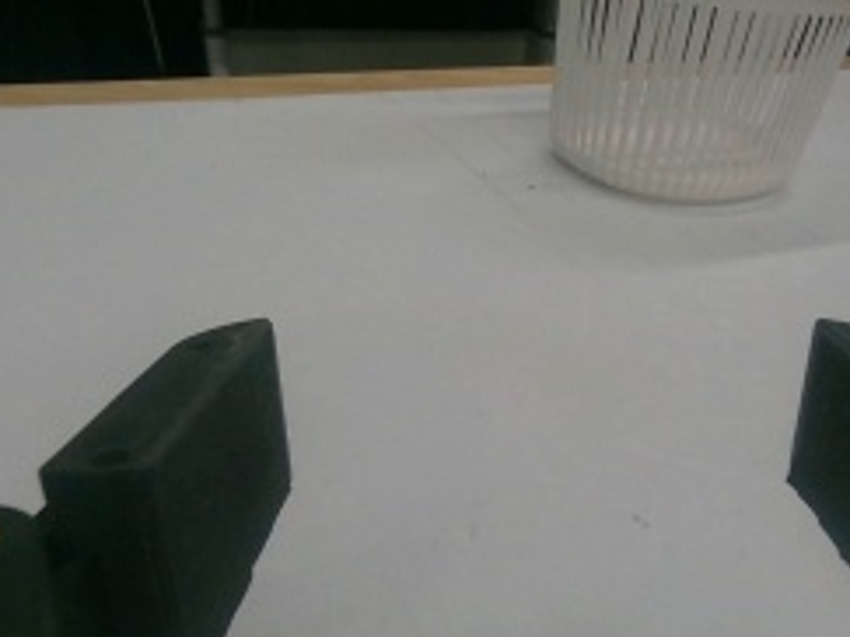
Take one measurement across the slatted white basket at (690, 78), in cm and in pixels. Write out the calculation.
Physical span ≈ 12.1 cm
Opposite edges: (554, 101), (823, 101)
Span in the image = 823 − 554 = 269 px
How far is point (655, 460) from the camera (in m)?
0.211
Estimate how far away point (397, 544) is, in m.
0.177
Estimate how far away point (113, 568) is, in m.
0.075
